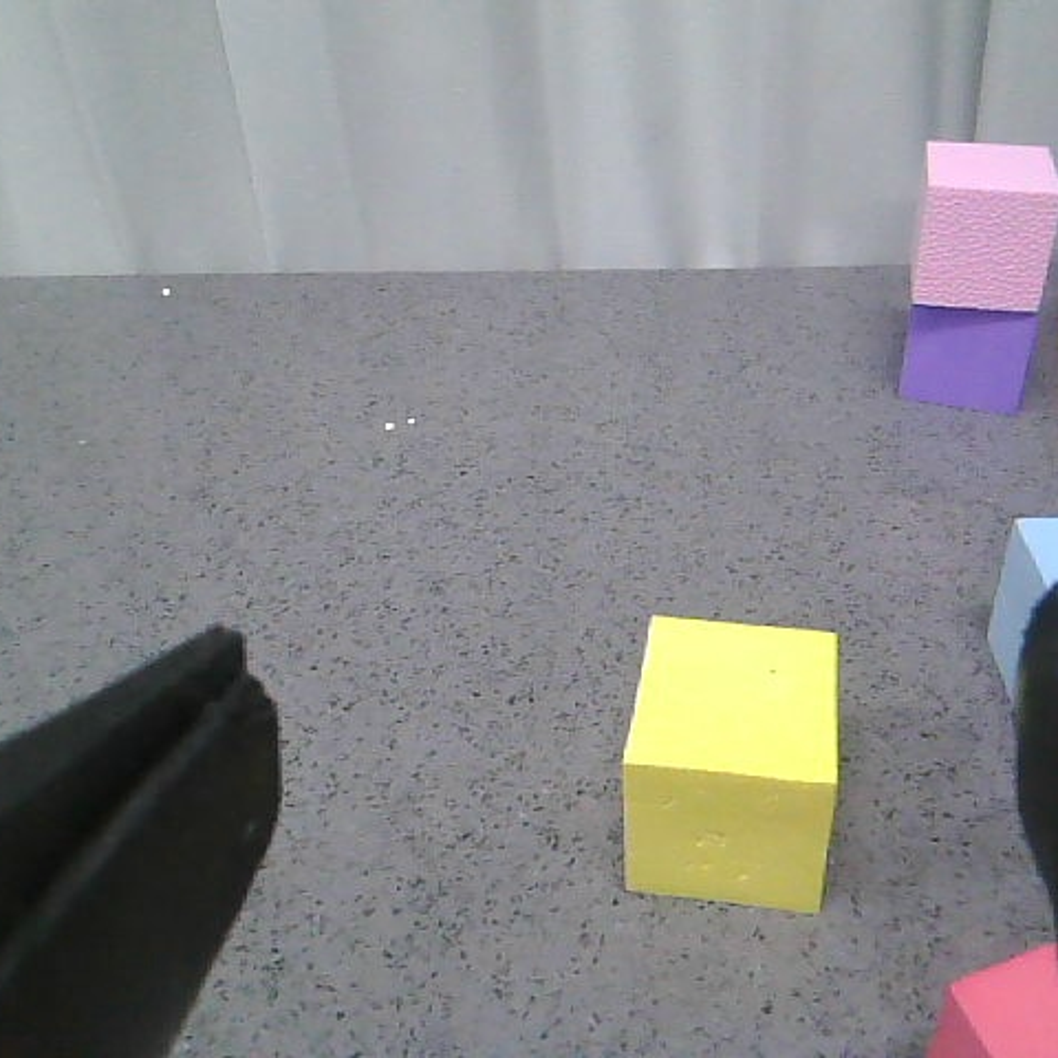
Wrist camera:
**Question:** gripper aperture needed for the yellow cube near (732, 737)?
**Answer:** 5.9 cm

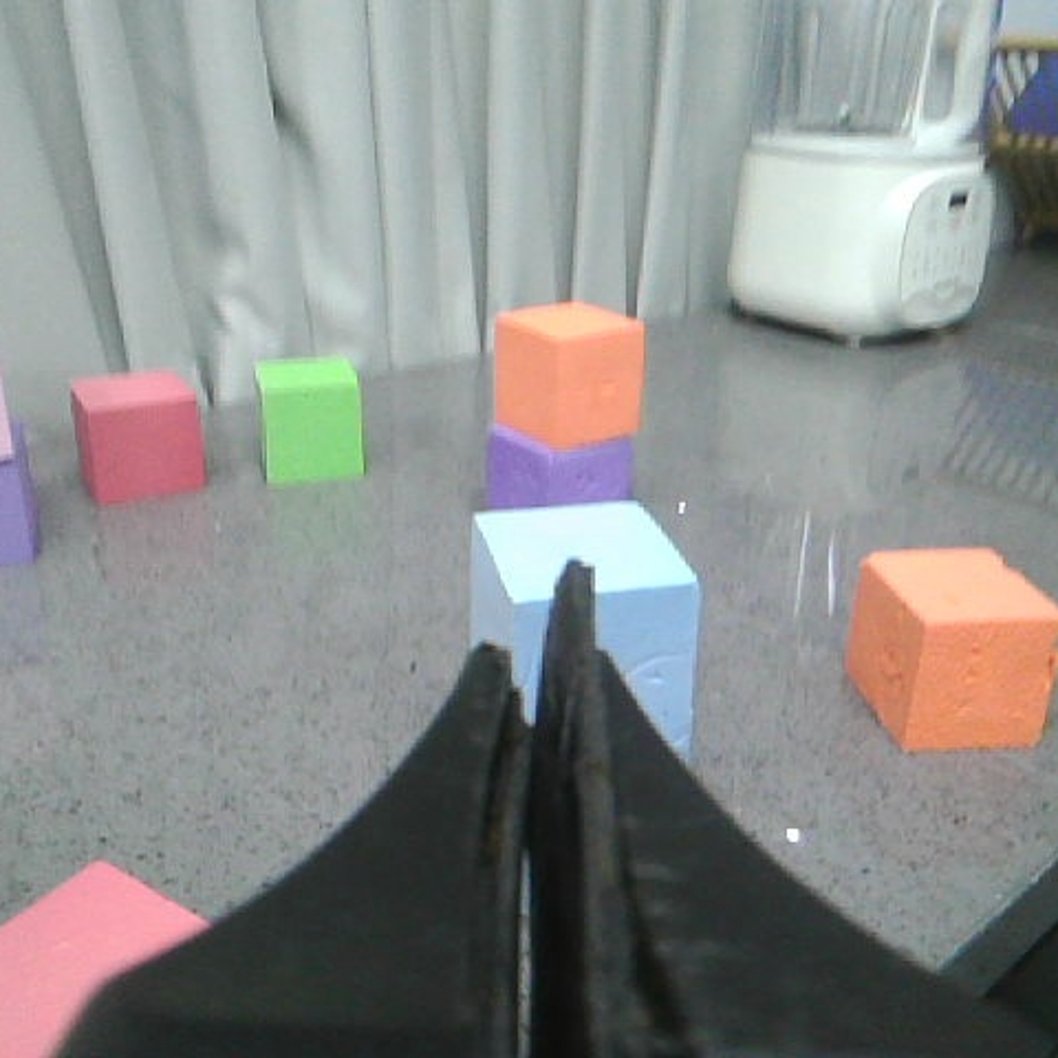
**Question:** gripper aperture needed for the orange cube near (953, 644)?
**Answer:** 8.6 cm

